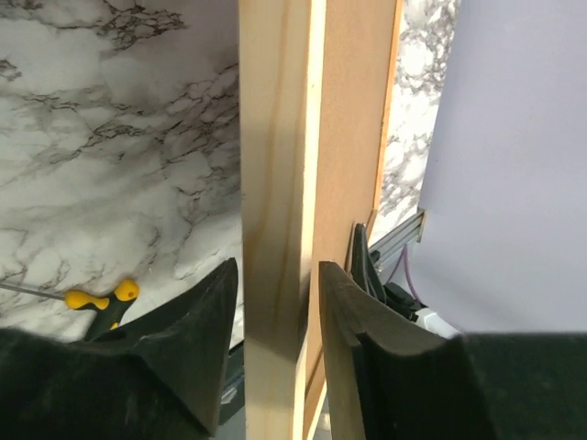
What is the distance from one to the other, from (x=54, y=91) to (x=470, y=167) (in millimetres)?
728

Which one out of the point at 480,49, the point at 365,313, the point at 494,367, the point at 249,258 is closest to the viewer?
the point at 494,367

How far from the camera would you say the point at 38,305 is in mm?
271

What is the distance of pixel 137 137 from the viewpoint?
282 millimetres

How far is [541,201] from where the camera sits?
0.678 metres

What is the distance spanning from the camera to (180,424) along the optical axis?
7.2 centimetres

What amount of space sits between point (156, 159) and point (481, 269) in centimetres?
76.2

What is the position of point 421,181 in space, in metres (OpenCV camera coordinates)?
(0.273, -0.092, 0.781)

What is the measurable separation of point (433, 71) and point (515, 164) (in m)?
0.241

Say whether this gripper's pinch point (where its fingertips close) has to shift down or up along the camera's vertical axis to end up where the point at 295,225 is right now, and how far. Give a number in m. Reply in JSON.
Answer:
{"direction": "up", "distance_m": 0.019}

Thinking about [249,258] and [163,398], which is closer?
[163,398]

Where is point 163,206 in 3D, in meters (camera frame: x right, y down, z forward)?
(-0.119, -0.016, 0.323)

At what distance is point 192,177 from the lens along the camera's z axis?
1.096ft

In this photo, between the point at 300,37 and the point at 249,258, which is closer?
the point at 300,37

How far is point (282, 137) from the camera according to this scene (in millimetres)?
104

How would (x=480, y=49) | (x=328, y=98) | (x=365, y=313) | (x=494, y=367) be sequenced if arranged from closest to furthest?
(x=494, y=367), (x=365, y=313), (x=328, y=98), (x=480, y=49)

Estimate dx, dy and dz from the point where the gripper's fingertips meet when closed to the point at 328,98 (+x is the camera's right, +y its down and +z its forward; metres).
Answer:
(0.023, -0.081, 0.028)

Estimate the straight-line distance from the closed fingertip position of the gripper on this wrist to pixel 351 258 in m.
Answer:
0.165

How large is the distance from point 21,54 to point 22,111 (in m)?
0.033

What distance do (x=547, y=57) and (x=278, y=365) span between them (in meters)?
0.707

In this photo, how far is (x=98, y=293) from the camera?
30.5cm

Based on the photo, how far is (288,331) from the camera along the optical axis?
4.88 inches

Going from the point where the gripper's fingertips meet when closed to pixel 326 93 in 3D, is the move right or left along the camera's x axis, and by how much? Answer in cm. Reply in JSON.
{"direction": "right", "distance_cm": 2.1}

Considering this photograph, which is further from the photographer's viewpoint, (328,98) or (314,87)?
(328,98)

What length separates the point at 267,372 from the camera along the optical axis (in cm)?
13.2

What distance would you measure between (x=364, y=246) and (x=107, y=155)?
0.217 meters

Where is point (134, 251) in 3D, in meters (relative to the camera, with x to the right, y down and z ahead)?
(-0.143, 0.024, 0.316)
